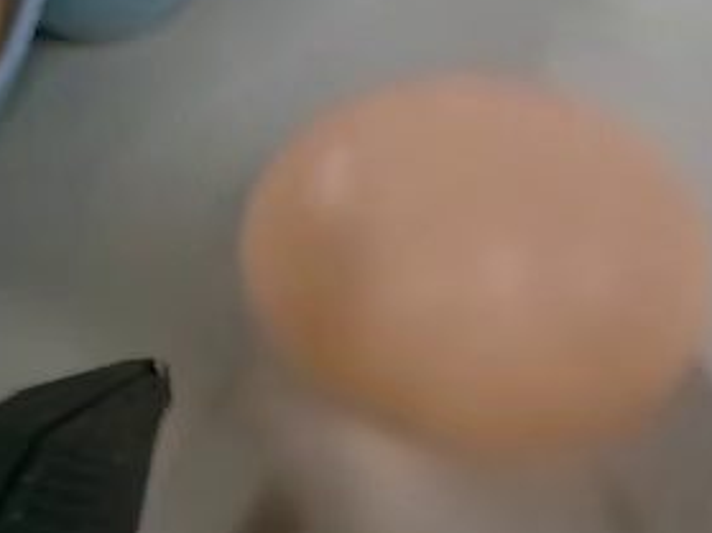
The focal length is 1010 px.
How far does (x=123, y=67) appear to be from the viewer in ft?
0.57

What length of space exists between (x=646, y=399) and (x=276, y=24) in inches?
4.06

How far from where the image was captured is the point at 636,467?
0.12 m

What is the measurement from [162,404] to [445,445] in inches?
1.45

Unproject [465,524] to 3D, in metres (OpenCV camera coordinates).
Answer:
(0.012, 0.029, 0.113)

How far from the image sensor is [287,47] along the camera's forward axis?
182 mm

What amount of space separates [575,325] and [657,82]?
77mm

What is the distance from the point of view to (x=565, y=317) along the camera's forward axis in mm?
121

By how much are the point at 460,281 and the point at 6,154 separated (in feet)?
0.24

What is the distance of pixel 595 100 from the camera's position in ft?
0.56

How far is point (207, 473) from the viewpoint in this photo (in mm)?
116

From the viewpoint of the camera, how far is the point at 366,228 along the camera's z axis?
12.8cm

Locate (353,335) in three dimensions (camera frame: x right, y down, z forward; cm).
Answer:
(0.0, 0.8, 12.2)

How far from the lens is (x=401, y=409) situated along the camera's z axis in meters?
0.12

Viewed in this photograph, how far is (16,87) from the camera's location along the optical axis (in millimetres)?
167

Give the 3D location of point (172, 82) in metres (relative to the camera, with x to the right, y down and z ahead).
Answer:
(-0.030, -0.030, 0.170)
